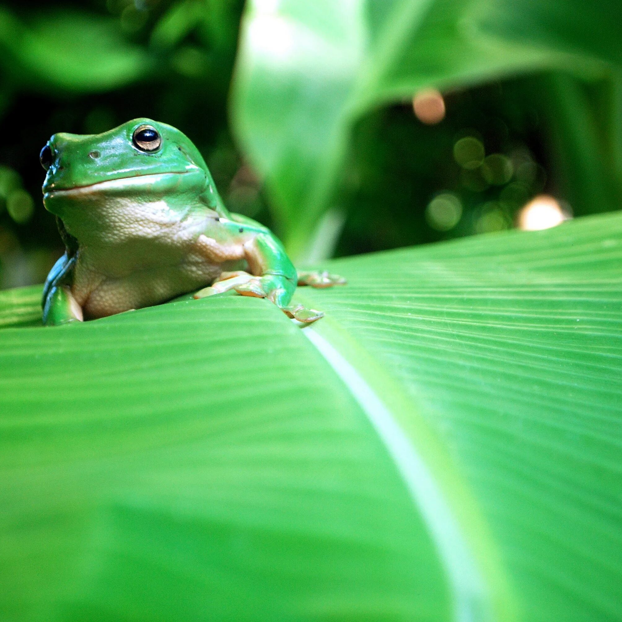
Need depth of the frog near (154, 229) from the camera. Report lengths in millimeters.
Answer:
~173 millimeters
